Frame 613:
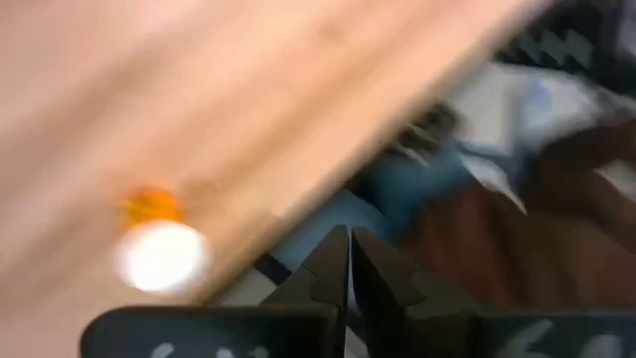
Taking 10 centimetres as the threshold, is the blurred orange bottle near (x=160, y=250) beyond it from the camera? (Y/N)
Y.
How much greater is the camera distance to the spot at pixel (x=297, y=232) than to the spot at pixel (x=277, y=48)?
Approx. 8.7 centimetres.
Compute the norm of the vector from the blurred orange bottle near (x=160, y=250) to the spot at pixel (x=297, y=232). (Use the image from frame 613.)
Approx. 15.5 centimetres.
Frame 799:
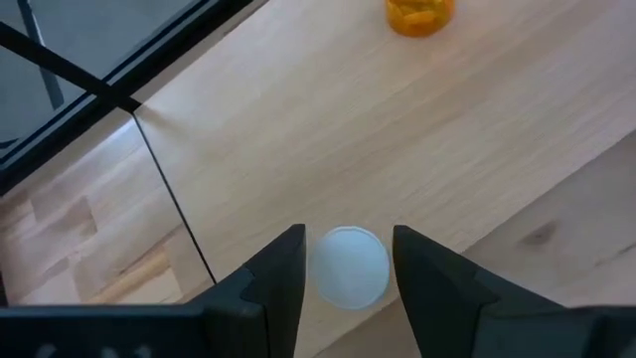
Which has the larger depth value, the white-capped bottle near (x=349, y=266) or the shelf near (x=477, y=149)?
The shelf.
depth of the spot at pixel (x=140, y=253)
Approx. 24.8 centimetres.
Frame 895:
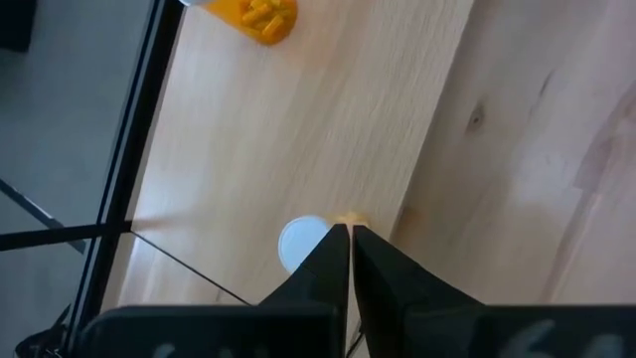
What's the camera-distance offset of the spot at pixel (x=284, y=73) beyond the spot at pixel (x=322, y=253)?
Approx. 12.3 centimetres.
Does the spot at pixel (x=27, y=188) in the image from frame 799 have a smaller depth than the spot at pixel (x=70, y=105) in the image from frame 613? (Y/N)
N.
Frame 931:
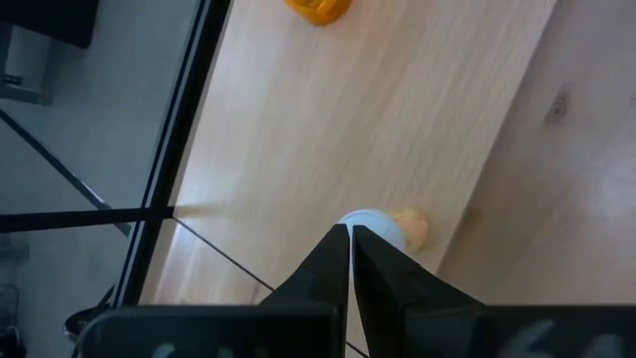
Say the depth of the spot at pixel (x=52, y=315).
Approx. 231.0 centimetres.
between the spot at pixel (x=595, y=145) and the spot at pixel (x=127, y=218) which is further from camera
The spot at pixel (x=127, y=218).
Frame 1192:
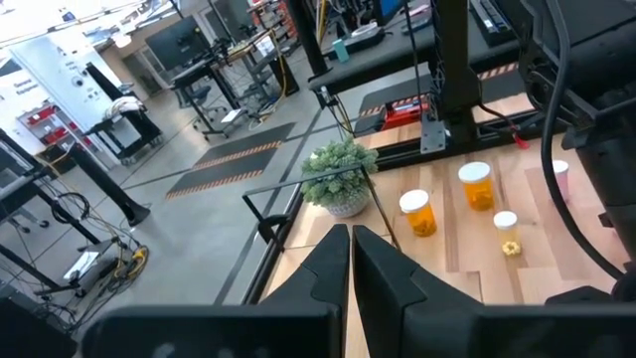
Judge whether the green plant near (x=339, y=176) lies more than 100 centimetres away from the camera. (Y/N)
N.
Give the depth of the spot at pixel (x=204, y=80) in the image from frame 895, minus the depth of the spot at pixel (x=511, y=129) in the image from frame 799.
7.3 centimetres.
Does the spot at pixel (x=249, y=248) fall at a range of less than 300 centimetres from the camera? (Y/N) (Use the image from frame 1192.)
Y.
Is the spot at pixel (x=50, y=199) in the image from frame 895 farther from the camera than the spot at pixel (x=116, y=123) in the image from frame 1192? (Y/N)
N.
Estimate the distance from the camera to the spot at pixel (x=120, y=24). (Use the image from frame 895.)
Approx. 165.2 centimetres.
